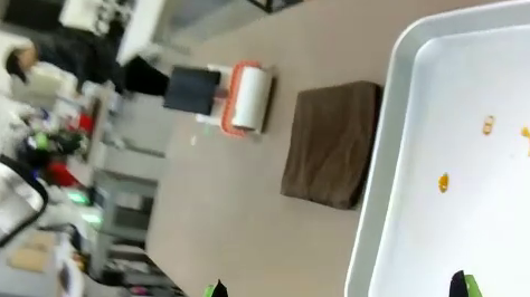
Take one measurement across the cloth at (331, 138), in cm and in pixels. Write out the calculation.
Physical size ≈ 15.9 cm
Endpoints: (320, 202), (341, 85)
Size in pixels = √((341 - 320)² + (202 - 85)²) = 119 px
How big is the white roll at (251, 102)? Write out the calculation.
Physical size ≈ 10.3 cm
Endpoints: (246, 128), (258, 68)
Size in pixels = √((258 - 246)² + (128 - 68)²) = 61 px
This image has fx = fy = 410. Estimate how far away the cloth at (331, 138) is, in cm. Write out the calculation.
Depth = focal length · physical size / size in pixels = 410 · 15.9 / 119 = 54.8 cm
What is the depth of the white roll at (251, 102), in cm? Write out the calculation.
Depth = focal length · physical size / size in pixels = 410 · 10.3 / 61 = 69.2 cm
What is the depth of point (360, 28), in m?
0.53
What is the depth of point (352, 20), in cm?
55.0
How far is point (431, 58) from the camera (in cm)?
42.2
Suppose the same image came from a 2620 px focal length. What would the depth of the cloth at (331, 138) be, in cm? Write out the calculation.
Depth = focal length · physical size / size in pixels = 2620 · 15.9 / 119 = 350.1 cm
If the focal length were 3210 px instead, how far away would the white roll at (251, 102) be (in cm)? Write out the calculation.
Depth = focal length · physical size / size in pixels = 3210 · 10.3 / 61 = 542.0 cm
